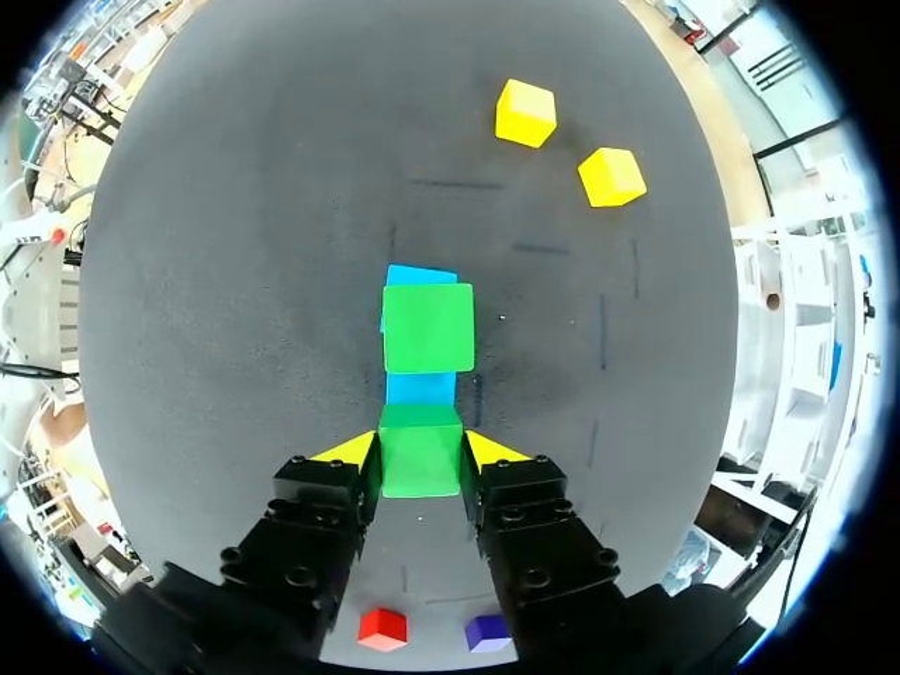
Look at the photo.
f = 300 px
[request] If the picture were mirrored horizontally, on which side of the yellow cube seen at (611, 175) would the green cube seen at (429, 319) show up, left or right?
[reply] right
[request] If this photo were flipped top to bottom, would the yellow cube seen at (611, 175) appear to the left or right of the green cube seen at (429, 319)?
[reply] right
